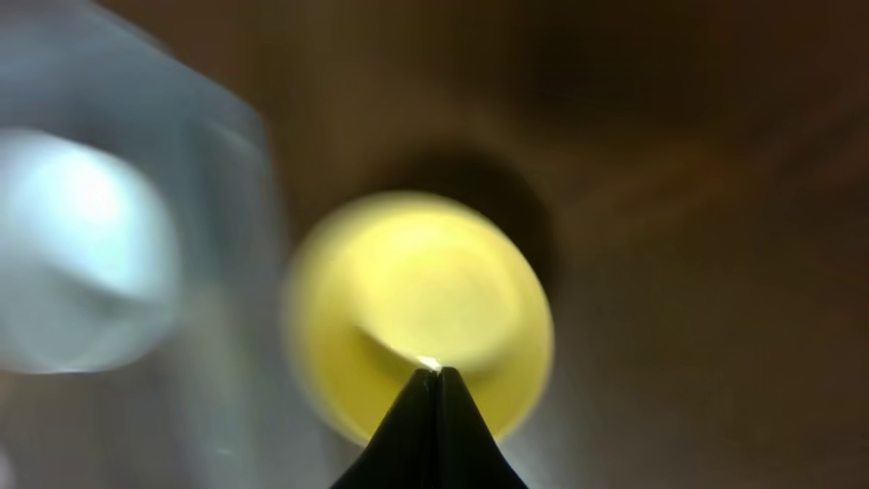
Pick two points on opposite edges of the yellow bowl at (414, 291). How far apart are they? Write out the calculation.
Actual size ≈ 16.6 cm
Edge pixels: (284, 322), (547, 311)
Size in the image = sqrt((547 - 284)^2 + (322 - 311)^2) = 263 px
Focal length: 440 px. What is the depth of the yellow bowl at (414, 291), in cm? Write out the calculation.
Distance from the camera = focal length * actual size / size in the image = 440 * 16.6 / 263 = 27.8 cm
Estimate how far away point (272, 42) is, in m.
0.29
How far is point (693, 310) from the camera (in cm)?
23.6
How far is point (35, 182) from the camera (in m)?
0.33
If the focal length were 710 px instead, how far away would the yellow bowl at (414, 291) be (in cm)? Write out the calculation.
Distance from the camera = focal length * actual size / size in the image = 710 * 16.6 / 263 = 44.8 cm
